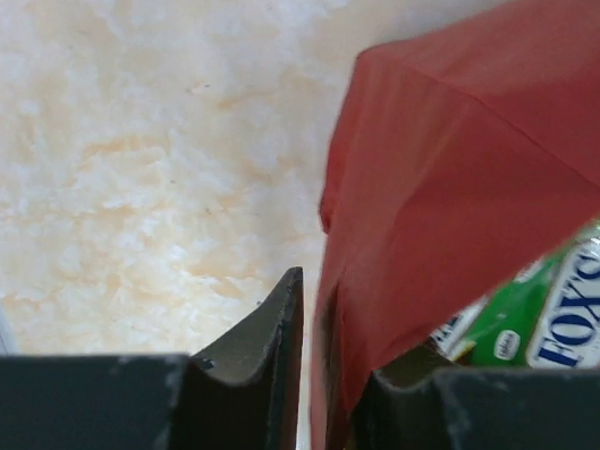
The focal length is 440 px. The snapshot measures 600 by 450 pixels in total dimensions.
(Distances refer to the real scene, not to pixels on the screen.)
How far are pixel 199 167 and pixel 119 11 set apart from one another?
11.9 cm

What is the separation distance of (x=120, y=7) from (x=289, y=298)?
286 mm

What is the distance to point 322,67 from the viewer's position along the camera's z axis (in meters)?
0.300

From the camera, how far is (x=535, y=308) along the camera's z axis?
0.192m

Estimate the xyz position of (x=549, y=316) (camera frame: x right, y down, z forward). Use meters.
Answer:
(0.111, 0.041, 0.192)

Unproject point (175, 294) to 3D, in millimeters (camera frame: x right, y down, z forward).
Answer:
(-103, 57, 369)

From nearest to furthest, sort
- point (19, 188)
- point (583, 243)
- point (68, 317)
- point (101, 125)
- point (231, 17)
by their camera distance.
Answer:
point (583, 243), point (231, 17), point (101, 125), point (19, 188), point (68, 317)

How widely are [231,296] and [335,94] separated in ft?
0.580

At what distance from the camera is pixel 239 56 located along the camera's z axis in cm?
30.7

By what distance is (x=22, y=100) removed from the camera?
1.125ft

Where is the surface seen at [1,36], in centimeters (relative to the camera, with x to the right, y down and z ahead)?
(-21.9, -13.8, 33.1)

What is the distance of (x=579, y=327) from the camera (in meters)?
0.189

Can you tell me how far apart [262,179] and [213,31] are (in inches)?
4.22

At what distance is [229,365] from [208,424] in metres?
0.032

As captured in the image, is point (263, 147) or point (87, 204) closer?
point (263, 147)

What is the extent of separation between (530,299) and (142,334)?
1.028 ft

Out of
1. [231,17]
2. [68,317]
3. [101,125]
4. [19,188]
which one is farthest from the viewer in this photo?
[68,317]

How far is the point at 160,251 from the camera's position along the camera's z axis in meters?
0.360

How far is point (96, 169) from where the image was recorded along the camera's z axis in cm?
34.8

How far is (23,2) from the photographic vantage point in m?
0.321

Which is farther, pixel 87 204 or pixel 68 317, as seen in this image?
pixel 68 317

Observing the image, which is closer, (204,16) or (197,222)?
(204,16)

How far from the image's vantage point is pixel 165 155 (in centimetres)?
33.6
